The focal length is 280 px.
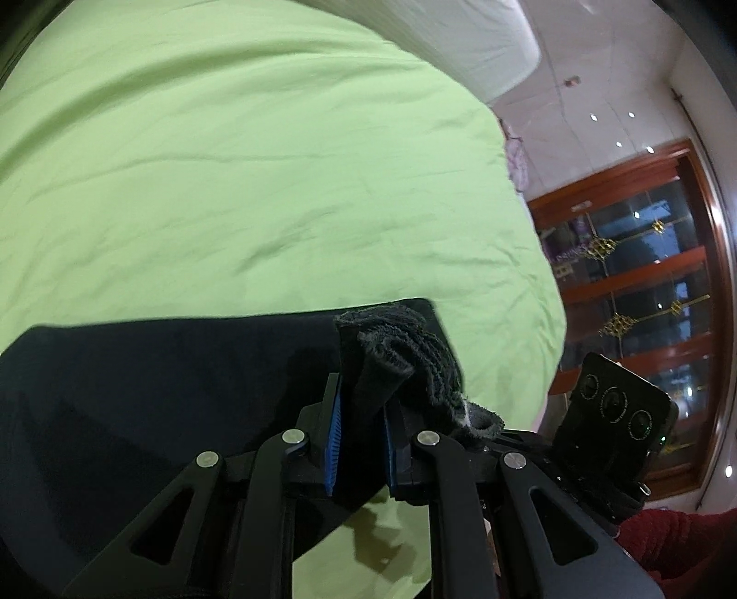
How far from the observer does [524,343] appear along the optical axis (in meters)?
0.412

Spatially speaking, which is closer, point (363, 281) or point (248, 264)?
point (248, 264)

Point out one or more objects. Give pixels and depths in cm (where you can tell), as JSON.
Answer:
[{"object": "light green bedsheet", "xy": [240, 175], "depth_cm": 16.1}, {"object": "red wooden cabinet", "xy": [645, 276]}]

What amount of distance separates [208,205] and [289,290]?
0.073 meters

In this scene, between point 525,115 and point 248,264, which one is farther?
point 525,115

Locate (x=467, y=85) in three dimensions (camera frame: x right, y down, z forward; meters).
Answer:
(0.279, -0.591, 0.547)

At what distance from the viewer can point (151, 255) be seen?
0.387ft

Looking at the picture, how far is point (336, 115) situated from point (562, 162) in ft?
6.936

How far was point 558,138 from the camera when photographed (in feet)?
4.448

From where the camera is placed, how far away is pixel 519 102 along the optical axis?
1.259 meters

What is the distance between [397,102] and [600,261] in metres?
2.302

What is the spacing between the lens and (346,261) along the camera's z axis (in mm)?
205

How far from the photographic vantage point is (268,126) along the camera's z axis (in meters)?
0.180

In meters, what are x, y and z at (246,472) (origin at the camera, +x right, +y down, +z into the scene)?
(-0.031, 0.045, 0.064)

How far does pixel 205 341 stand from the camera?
0.409ft

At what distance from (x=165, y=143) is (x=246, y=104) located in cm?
7.7

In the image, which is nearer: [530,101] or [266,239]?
[266,239]

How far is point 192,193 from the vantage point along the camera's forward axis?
138 millimetres
